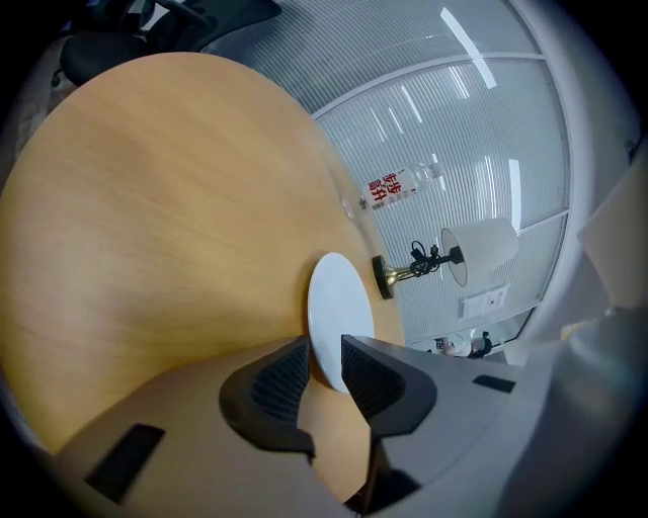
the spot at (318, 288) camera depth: 14.2 cm
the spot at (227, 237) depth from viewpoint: 8.4 cm
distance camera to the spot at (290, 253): 13.1 cm
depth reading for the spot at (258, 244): 10.4 cm
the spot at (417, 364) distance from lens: 5.2 cm
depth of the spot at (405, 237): 90.3 cm
